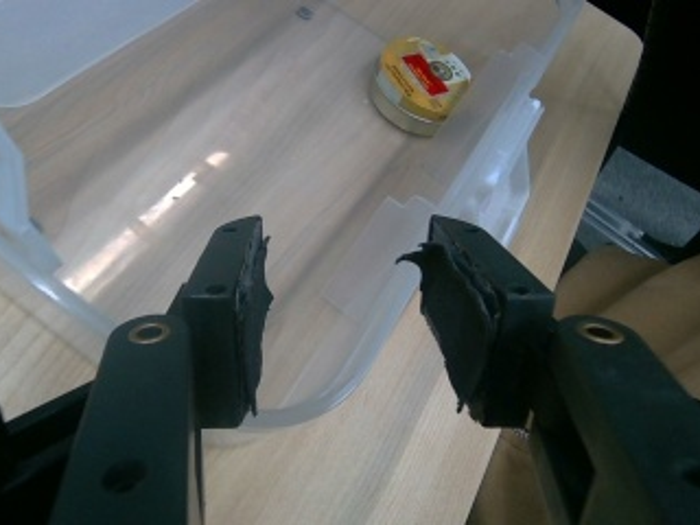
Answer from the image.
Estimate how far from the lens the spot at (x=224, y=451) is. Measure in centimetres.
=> 20.3
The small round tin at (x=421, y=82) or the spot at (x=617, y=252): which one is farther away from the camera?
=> spot at (x=617, y=252)
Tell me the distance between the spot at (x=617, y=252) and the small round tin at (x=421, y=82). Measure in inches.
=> 9.0
